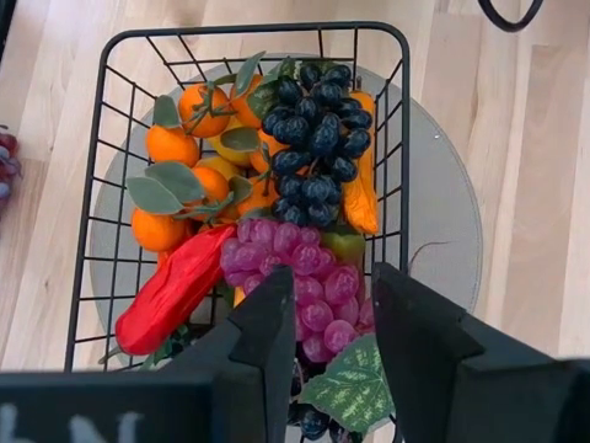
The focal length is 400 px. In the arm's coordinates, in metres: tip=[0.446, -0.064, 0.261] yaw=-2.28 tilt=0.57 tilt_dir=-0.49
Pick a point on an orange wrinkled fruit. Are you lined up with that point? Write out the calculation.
Orange wrinkled fruit: pixel (171, 145)
Where the gripper would land: (340, 293)
Gap right in the picture ≈ -0.130 m
Gap up in the picture ≈ 0.113 m
Picture right, in the arm's axes = (cos(yaw), sin(yaw)) = (cos(-2.28), sin(-2.28)) = (-0.651, -0.759)
Picture up, in the arm's axes = (-sin(yaw), cos(yaw)) = (0.759, -0.651)
Move = gap right × picture right + gap up × picture up = -0.130 × (-0.651, -0.759) + 0.113 × (0.759, -0.651) = (0.170, 0.025) m
New position = tip + move = (0.446, -0.064) + (0.170, 0.025) = (0.616, -0.039) m
Distance to move = √(0.170² + 0.025²) = 0.172 m
Lined up (within 0.02 m)? 0.172 ≥ 0.02, so no
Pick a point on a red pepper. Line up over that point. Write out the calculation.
Red pepper: pixel (167, 299)
Where the gripper would land: (340, 293)
Gap right in the picture ≈ -0.128 m
Gap up in the picture ≈ -0.004 m
Picture right, in the arm's axes = (cos(yaw), sin(yaw)) = (cos(-2.28), sin(-2.28)) = (-0.651, -0.759)
Picture up, in the arm's axes = (-sin(yaw), cos(yaw)) = (0.759, -0.651)
Move = gap right × picture right + gap up × picture up = -0.128 × (-0.651, -0.759) + (-0.004) × (0.759, -0.651) = (0.080, 0.100) m
New position = tip + move = (0.446, -0.064) + (0.080, 0.100) = (0.526, 0.036) m
Distance to move = √(0.080² + 0.100²) = 0.128 m
Lined up before moving (within 0.02 m)? 0.128 ≥ 0.02, so no
